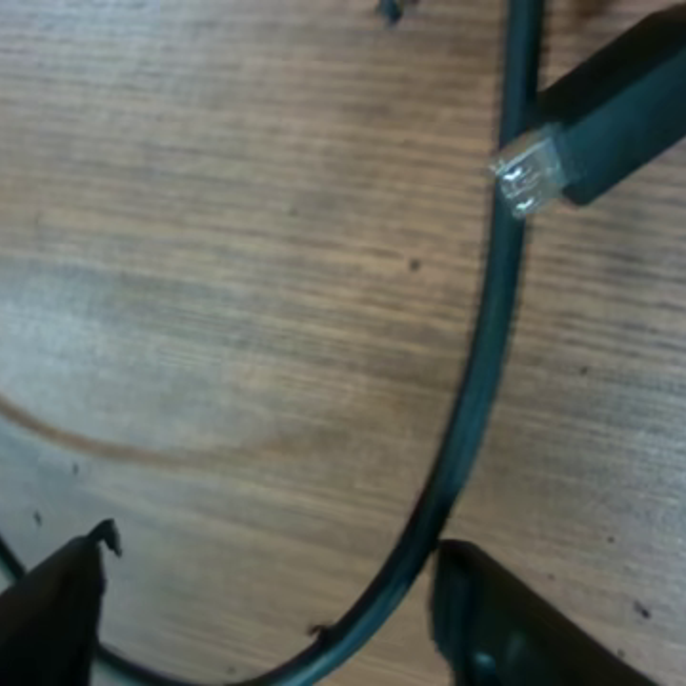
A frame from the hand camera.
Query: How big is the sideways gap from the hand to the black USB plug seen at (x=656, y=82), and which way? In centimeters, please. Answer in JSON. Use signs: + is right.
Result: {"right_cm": 4.8}
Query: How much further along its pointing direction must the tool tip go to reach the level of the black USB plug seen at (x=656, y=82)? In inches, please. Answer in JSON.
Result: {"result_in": 0.5}
